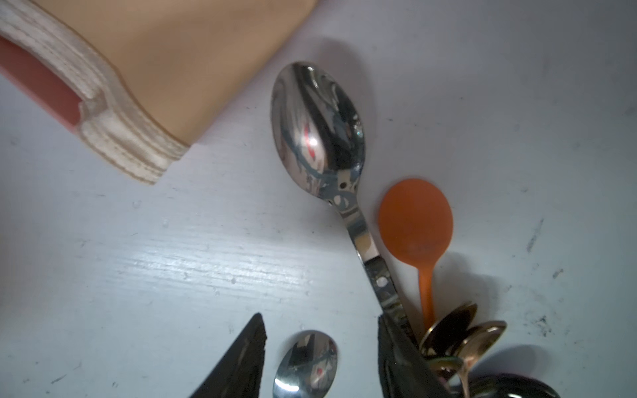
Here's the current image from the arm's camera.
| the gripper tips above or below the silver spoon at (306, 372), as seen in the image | above |
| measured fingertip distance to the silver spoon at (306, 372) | 0.07 m |
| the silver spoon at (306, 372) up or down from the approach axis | down |
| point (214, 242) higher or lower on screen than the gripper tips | higher |
